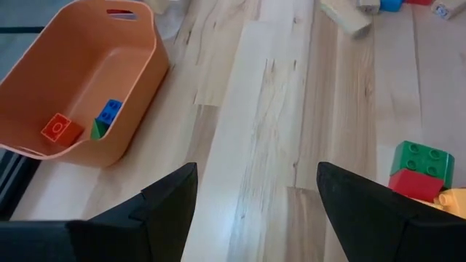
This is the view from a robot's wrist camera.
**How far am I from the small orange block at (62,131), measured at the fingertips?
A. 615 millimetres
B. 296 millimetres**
B.

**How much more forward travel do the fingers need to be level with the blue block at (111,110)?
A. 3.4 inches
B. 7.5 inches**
B.

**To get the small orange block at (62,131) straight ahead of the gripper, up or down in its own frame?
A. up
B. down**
B.

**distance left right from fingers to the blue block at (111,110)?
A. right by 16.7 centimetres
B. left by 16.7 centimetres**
B.

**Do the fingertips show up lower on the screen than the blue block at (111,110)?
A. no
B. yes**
B.

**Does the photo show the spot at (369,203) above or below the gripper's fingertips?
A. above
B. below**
B.

